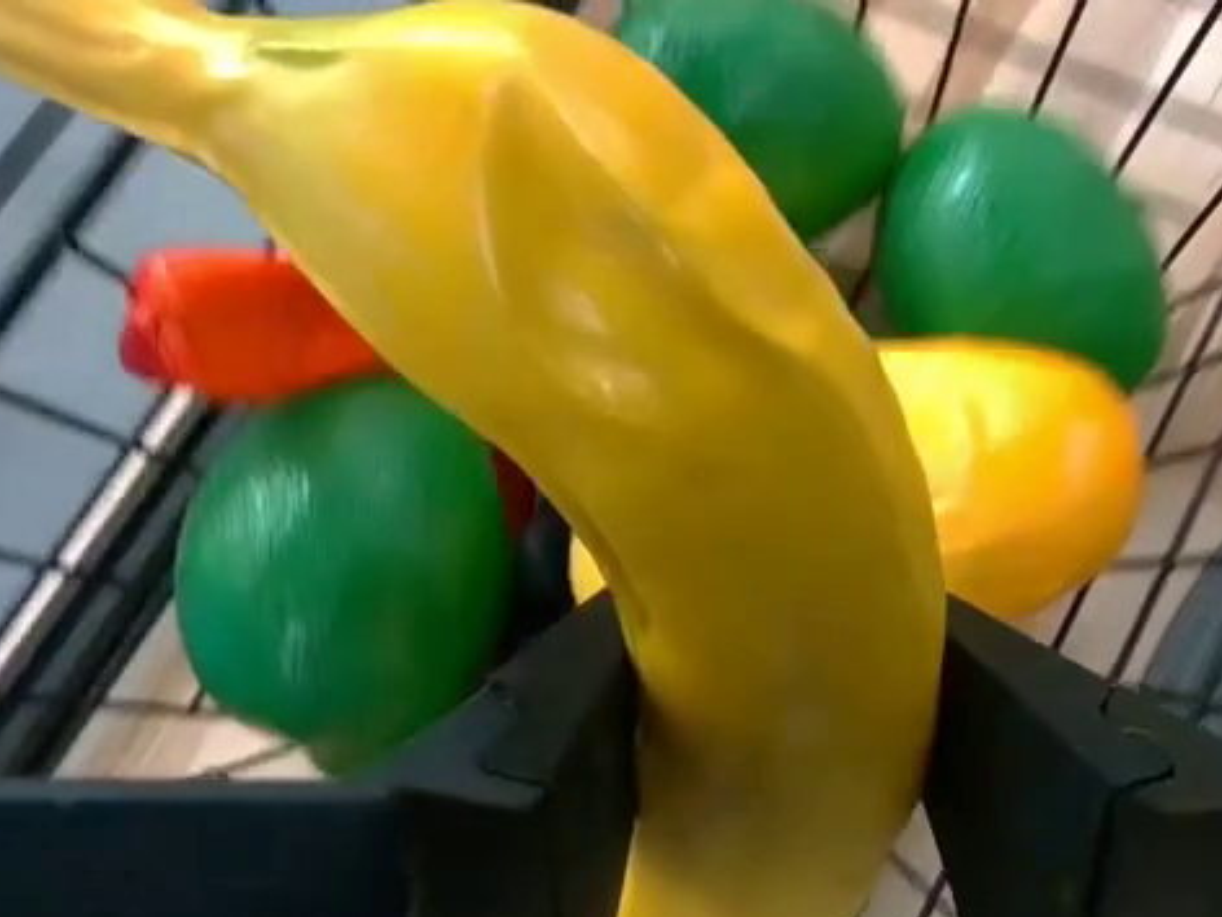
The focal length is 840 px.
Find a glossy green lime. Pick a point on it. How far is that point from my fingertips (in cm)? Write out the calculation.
Where the fingertips would meet: at (787, 619), depth ≈ 11.0 cm
Glossy green lime: at (1018, 260), depth ≈ 19.6 cm
Forward = object depth - fingertip depth = 19.6 - 11.0 = 8.6 cm
Right of the fingertips ≈ 6.3 cm
Down from the fingertips ≈ -6.9 cm
Total distance = √(forward² + right² + down²) = √(8.6² + 6.3² + (-6.9)²) = 12.7 cm
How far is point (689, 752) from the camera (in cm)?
8.3
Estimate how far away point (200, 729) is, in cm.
24.8
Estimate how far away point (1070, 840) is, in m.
0.064
